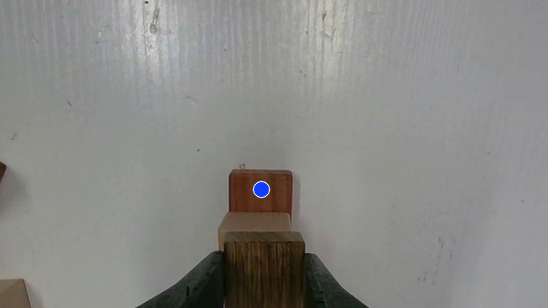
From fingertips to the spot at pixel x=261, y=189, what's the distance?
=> 4.6 centimetres
